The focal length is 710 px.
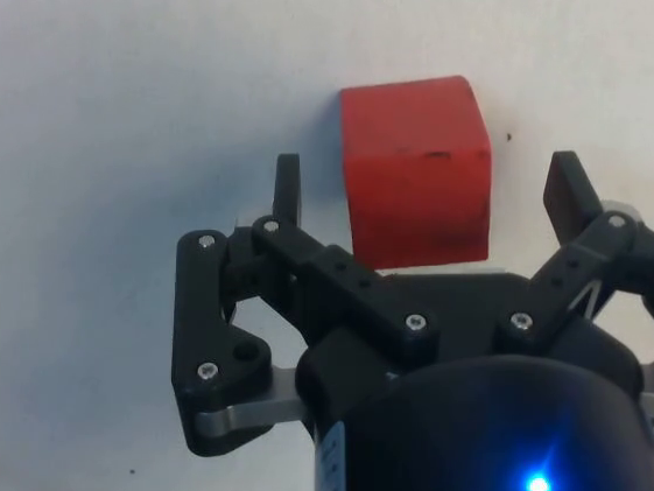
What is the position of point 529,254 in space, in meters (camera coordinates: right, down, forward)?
(0.092, 0.004, 0.319)

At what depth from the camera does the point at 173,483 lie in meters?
0.432

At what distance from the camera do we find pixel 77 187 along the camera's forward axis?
0.302m

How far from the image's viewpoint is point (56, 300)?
341mm

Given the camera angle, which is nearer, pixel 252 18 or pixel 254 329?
pixel 252 18

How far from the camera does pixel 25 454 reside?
414 millimetres

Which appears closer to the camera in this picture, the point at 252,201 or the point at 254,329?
the point at 252,201

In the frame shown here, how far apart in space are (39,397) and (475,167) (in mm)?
275

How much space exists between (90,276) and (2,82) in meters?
0.096

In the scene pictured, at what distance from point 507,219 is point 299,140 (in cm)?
9.8

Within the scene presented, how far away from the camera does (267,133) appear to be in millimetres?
285

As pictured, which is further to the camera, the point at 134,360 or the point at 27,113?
the point at 134,360

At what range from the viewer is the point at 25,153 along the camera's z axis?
0.960 feet

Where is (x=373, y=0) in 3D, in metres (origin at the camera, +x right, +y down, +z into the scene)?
(0.016, -0.086, 0.253)

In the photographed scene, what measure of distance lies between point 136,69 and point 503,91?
13.8 centimetres

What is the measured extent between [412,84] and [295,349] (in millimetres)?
155

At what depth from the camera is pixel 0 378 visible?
0.375 meters

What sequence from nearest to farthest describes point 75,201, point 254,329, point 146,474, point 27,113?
point 27,113 → point 75,201 → point 254,329 → point 146,474

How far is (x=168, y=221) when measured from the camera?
12.28 inches

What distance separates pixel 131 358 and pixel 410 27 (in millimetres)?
217

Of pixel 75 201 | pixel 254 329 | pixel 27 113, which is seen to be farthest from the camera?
pixel 254 329

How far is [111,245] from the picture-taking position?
320mm

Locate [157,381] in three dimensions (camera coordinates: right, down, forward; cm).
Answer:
(-8.9, 7.2, 37.5)
